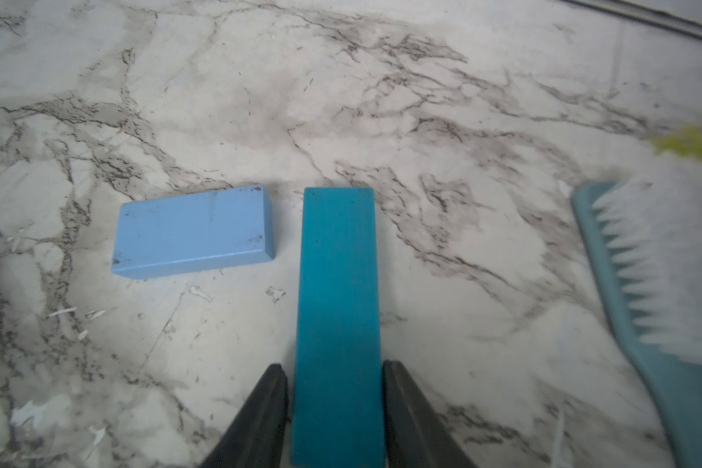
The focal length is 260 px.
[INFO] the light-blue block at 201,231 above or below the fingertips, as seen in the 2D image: Above.
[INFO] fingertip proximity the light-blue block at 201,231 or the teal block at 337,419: The teal block.
